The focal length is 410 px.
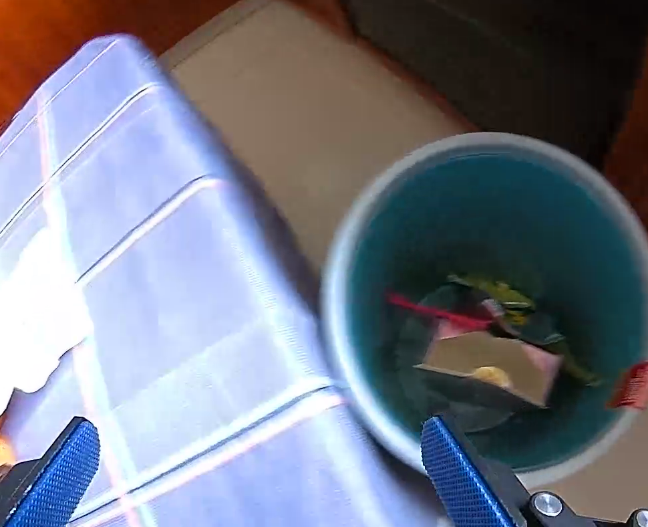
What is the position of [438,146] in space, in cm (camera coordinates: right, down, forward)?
(8.3, -8.4, 28.0)

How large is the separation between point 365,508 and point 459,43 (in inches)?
23.04

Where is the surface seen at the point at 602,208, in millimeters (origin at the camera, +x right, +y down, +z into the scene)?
(197, -44, 240)

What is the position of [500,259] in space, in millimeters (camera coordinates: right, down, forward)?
(171, -8, 373)

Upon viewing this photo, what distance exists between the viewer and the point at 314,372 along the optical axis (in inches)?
7.90

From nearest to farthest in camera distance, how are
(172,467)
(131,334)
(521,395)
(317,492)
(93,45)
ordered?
(317,492) → (172,467) → (131,334) → (521,395) → (93,45)

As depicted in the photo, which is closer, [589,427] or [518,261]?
[589,427]

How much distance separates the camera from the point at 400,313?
0.35 meters

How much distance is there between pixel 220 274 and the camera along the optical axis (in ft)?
0.76

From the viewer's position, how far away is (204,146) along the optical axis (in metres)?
0.30

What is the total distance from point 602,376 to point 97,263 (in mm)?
384

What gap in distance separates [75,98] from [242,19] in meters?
0.90

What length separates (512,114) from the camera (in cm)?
52.9

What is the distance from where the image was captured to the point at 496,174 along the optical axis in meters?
0.29

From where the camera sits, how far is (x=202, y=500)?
18.2 centimetres

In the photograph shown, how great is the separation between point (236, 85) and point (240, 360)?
93.8 centimetres

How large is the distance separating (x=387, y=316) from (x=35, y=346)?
0.966ft

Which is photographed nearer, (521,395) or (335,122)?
(521,395)

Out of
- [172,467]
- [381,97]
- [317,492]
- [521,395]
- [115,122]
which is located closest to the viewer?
[317,492]

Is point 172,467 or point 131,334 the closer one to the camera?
point 172,467

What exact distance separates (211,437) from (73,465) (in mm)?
123

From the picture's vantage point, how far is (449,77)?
62.0cm

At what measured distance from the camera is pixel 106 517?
0.19 metres
